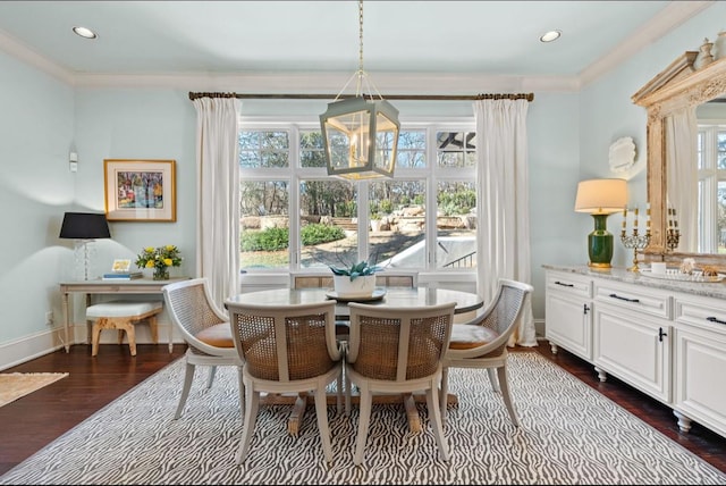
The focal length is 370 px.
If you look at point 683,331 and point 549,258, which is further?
point 549,258

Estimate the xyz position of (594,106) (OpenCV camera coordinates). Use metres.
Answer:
(2.40, -1.41, 3.87)

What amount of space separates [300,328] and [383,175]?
40.9 inches

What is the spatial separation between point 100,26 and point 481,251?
402 centimetres

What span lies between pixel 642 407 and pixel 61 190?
17.8ft

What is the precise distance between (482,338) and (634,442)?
3.10 feet

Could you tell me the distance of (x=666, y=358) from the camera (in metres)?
2.23

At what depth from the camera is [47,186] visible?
372 centimetres

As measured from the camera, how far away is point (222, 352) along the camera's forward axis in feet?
7.30

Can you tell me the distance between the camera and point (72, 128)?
4.02 meters

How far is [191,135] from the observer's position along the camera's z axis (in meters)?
4.05

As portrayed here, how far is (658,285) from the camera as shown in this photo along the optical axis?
2.27 meters

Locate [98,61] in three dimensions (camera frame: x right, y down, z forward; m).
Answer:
(-2.64, -1.80, 3.72)

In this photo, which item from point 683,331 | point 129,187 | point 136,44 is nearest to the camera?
point 683,331

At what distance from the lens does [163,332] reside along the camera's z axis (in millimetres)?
4055

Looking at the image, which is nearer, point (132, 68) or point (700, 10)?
point (700, 10)

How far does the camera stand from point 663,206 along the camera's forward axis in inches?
117

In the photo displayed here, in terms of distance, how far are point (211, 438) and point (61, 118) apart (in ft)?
12.3

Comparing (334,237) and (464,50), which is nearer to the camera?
(464,50)

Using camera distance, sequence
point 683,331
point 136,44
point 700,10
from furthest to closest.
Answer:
point 136,44 > point 700,10 > point 683,331

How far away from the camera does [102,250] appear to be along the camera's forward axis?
4.05 m

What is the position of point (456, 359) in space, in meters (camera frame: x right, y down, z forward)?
(0.55, 0.68, 2.18)

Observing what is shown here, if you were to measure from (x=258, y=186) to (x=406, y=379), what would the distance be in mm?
2999
